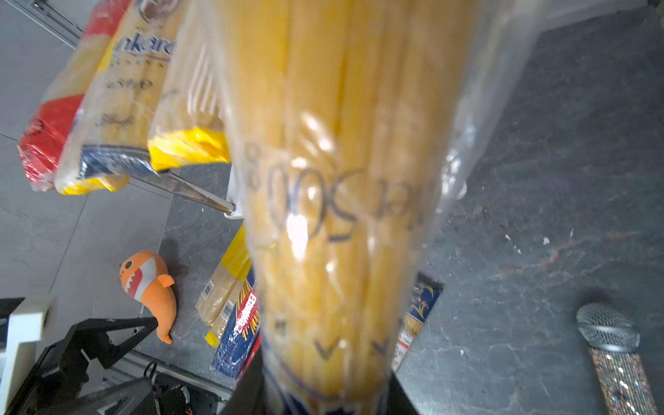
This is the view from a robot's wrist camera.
> Report the depth value at the point at (577, 160).
0.371 m.
> Farther one, the point at (112, 22) or the point at (551, 203)?
The point at (551, 203).
> Is the separation between the point at (535, 197) and the camera under 0.9 m?
Yes.
> Let me know the depth of the point at (117, 346).
0.308 m.
> How far is the point at (180, 295) to the point at (117, 346)?
0.341 m.
> How far are the point at (535, 197) and the point at (112, 22) from each other?
0.666 m.
> Tell me how far into the scene the point at (97, 278) sits, measured from the camera.
0.643 m.
